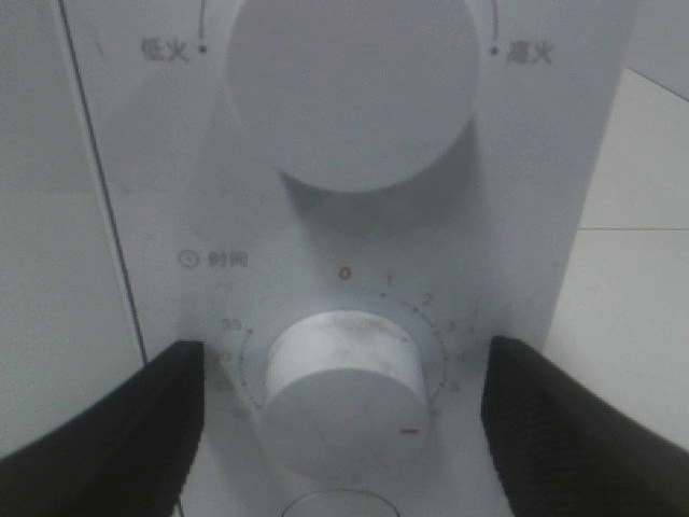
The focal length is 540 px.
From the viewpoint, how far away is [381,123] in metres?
0.082

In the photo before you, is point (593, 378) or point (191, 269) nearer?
point (191, 269)

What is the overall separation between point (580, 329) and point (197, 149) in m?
0.249

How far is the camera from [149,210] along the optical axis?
0.105 meters

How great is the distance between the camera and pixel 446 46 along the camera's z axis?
77 millimetres

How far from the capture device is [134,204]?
0.104 meters

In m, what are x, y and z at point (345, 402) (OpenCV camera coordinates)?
(0.000, 0.032, 0.105)

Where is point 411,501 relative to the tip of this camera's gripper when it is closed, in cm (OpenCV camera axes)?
(1.9, 4.3, 3.2)

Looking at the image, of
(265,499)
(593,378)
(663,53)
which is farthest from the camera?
(663,53)

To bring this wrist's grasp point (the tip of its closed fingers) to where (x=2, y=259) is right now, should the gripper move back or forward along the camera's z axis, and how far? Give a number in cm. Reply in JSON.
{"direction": "forward", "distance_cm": 5.4}

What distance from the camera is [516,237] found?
11.0cm

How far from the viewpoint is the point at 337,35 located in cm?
7.6

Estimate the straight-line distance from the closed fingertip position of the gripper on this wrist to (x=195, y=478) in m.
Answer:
0.056

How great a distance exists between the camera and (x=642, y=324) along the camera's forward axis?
0.958 ft

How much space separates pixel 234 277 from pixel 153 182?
0.025 metres

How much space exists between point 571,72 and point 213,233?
0.072 meters

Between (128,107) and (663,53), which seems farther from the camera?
(663,53)

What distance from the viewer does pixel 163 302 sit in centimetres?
11.5

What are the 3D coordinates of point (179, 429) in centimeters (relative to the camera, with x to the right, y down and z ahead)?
(-3.1, 3.6, 10.2)

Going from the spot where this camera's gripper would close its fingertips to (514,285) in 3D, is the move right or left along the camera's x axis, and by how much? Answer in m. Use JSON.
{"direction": "right", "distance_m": 0.036}

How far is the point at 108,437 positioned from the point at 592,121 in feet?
0.316

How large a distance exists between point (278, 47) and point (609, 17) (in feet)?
0.184

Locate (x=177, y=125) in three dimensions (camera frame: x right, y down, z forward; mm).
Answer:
(-30, -20, 97)

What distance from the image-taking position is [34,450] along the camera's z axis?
7.5cm

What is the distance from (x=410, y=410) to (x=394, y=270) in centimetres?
2.8

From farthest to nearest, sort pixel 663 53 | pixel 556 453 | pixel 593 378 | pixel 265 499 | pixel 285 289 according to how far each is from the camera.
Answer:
pixel 663 53 > pixel 593 378 > pixel 265 499 > pixel 285 289 > pixel 556 453

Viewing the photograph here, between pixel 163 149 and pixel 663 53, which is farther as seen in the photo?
pixel 663 53
